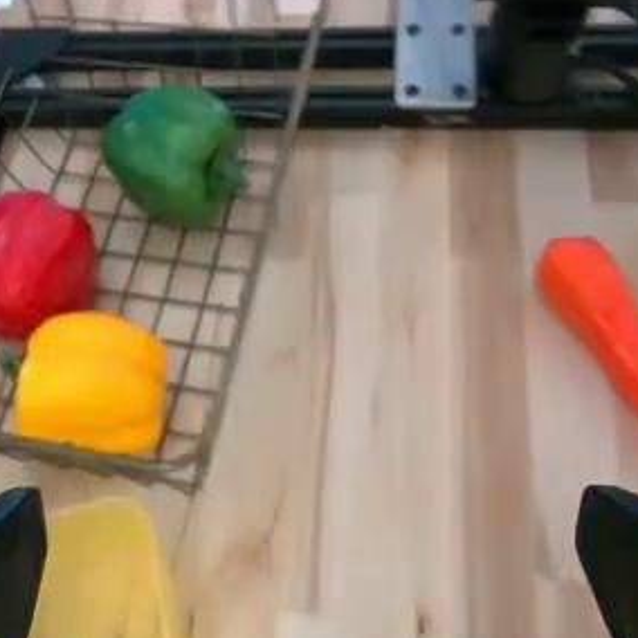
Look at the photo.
If a loop walks image rows from top to bottom, which of the green pepper @ (171,135) or the orange carrot does it hit first?
=> the green pepper
Which way would a fan aimed from the red pepper @ (25,252) at the orange carrot push the air, right or left as seen by the camera?
=> right
An arrow drawn on the photo from the red pepper @ (25,252) to the green pepper @ (171,135) points which way horizontally, right or left?
=> right
To get the orange carrot more centred, should the arm rotate the camera a bit left?
=> no
